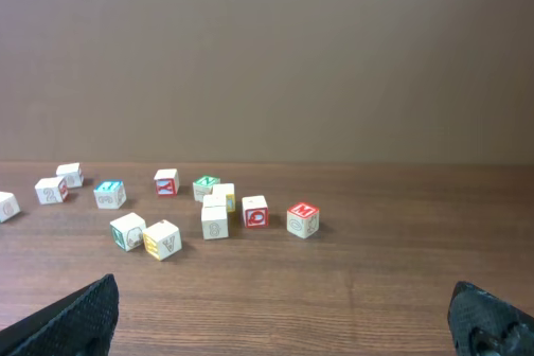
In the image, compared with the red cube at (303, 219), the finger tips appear lower.
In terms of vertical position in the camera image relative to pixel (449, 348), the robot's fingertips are further up.
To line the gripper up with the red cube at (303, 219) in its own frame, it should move 0.022 m right and 0.154 m down.
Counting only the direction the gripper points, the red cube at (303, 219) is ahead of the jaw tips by 0.282 m.
